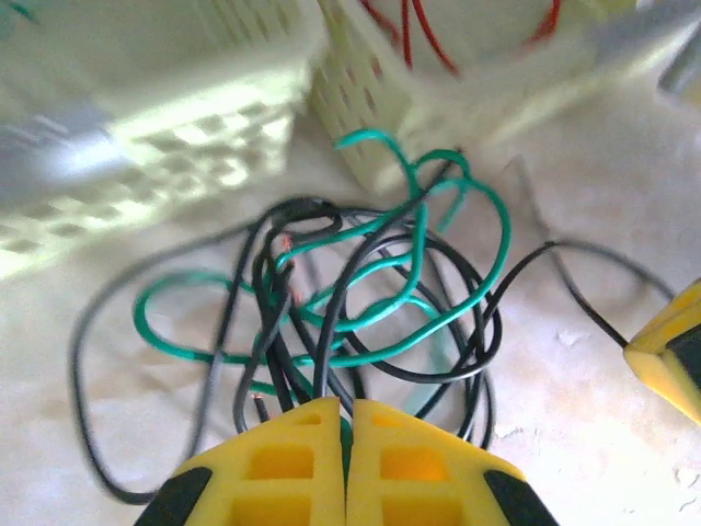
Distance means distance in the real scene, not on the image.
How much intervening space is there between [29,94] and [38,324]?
0.336 ft

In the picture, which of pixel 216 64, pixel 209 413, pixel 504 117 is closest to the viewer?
pixel 216 64

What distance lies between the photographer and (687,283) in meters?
0.208

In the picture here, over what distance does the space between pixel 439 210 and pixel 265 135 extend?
0.088 metres

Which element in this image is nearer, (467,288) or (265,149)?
(265,149)

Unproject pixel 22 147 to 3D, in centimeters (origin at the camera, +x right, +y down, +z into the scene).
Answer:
(-7.3, -2.7, 9.6)

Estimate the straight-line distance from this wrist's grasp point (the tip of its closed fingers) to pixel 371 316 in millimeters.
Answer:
72

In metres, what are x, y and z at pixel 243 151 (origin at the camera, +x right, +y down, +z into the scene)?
(-0.037, -0.043, 0.161)

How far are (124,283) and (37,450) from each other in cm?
6.5

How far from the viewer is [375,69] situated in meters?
0.130

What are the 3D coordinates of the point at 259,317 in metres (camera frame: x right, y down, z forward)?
(-0.034, 0.020, 0.175)

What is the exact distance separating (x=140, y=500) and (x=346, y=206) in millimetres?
138

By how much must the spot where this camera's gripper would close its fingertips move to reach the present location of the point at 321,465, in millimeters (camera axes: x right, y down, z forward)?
(-4, -4, -28)

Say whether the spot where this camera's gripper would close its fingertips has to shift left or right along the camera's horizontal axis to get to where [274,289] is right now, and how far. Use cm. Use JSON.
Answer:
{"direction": "left", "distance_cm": 2.5}

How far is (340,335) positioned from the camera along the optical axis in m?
0.171

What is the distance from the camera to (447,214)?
0.200 meters

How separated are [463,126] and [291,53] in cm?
7.9

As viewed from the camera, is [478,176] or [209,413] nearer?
[209,413]

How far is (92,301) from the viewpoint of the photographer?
0.168 metres

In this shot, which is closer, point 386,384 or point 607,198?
point 386,384

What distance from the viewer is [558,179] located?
21.6cm

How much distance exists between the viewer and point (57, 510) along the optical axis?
146 millimetres

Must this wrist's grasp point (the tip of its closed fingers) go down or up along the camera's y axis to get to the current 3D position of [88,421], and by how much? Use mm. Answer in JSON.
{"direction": "down", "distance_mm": 22}

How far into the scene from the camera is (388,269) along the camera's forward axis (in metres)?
0.189

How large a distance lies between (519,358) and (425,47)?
0.164m

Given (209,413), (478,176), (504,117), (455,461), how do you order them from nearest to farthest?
(455,461) < (209,413) < (504,117) < (478,176)

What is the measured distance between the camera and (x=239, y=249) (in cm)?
18.2
